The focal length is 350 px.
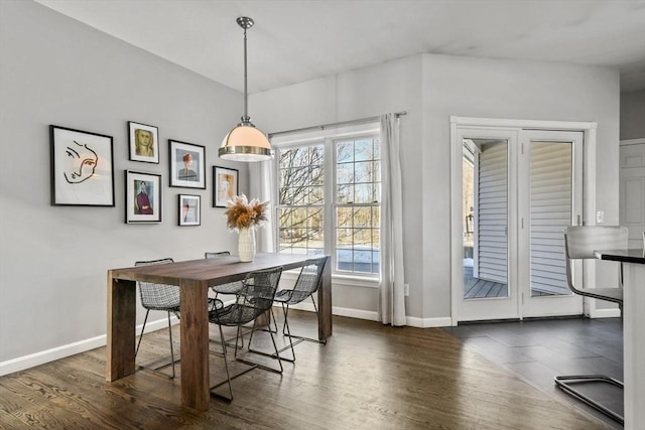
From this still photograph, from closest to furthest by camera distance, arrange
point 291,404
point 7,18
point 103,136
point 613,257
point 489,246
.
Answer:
point 613,257 → point 291,404 → point 7,18 → point 103,136 → point 489,246

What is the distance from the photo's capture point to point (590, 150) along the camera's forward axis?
13.6 feet

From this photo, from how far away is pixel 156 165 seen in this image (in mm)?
3939

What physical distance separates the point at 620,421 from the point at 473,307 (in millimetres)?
1976

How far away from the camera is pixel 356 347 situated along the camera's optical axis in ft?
10.8

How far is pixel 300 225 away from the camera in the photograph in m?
4.88

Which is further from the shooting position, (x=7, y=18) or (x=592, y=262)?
(x=592, y=262)

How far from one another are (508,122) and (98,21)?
4.32 meters

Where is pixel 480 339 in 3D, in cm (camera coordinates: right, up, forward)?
(155, -123, 346)

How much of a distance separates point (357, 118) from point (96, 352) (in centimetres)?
367

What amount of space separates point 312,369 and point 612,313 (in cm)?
377

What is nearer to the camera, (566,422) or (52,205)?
(566,422)

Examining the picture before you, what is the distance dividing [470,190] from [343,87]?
199cm

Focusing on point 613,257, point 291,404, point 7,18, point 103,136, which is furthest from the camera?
point 103,136

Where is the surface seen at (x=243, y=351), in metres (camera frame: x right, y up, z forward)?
(-0.72, -1.25, 3.23)

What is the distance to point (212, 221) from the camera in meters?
4.64

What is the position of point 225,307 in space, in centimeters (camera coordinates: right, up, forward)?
(-77, -73, 279)

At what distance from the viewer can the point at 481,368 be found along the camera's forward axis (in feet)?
9.21

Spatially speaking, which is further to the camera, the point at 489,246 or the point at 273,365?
the point at 489,246

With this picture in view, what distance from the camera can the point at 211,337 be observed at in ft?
12.0

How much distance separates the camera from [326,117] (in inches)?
179

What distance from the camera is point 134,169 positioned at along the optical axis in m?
3.69

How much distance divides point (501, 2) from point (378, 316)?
330 cm
